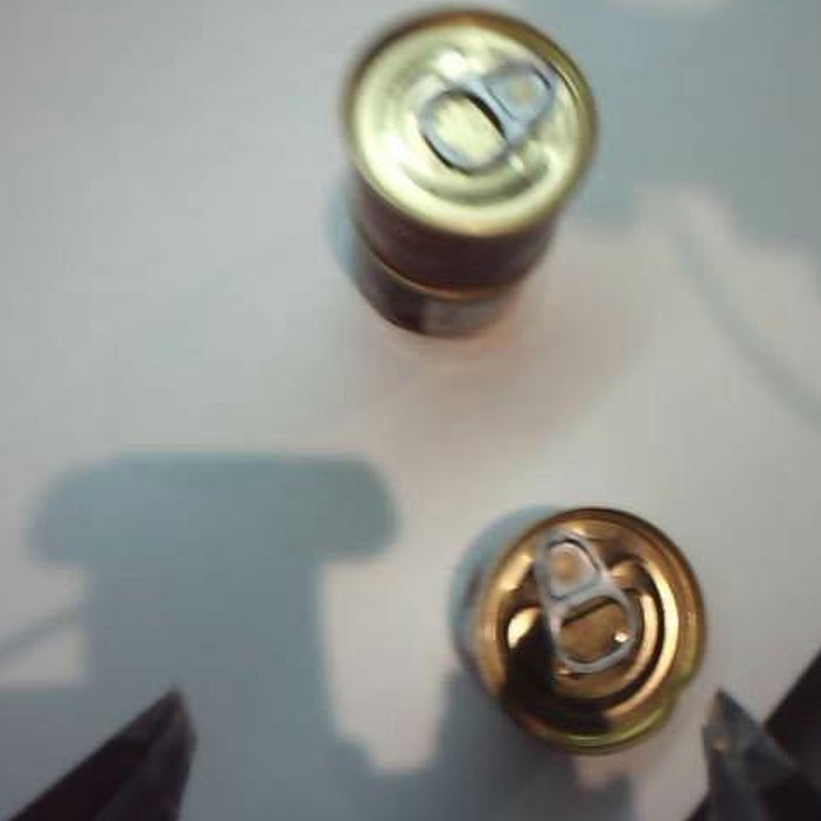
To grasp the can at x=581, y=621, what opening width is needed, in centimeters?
5.3 centimeters
